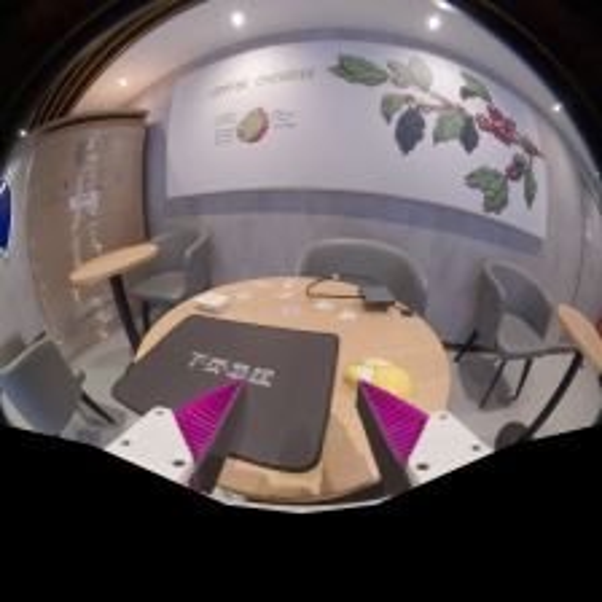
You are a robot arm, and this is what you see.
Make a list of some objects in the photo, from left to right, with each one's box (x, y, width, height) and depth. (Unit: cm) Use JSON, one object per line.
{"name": "round wooden table", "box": [70, 245, 89, 107], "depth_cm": 79.0}
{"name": "black mat", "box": [113, 314, 226, 156], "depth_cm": 31.0}
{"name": "gray chair", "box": [129, 228, 81, 103], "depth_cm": 173.5}
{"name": "round wooden table", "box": [134, 277, 318, 226], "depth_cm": 19.1}
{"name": "white card stack", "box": [194, 293, 34, 21], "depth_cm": 47.0}
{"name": "gray chair", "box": [296, 239, 131, 78], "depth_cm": 117.6}
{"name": "yellow plush toy", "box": [344, 357, 70, 43], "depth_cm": 26.7}

